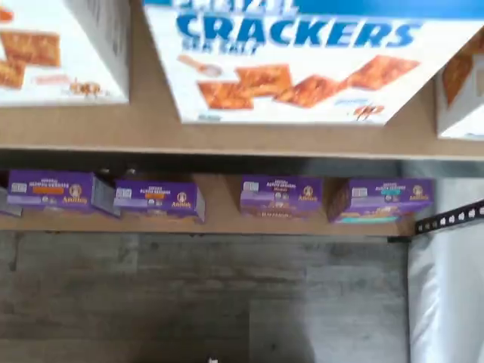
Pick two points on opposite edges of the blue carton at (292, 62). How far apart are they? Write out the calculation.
True size ≈ 14.1 cm
Endpoints: (162, 62), (447, 62)
Size in pixels = 447 - 162 = 285 px
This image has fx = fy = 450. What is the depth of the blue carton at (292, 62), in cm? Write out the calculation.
Distance from the camera = focal length * true size / size in pixels = 450 * 14.1 / 285 = 22.3 cm
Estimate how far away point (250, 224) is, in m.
0.970
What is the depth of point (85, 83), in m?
0.284
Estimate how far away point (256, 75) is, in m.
0.238
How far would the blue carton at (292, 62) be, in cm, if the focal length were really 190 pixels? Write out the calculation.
Distance from the camera = focal length * true size / size in pixels = 190 * 14.1 / 285 = 9.4 cm
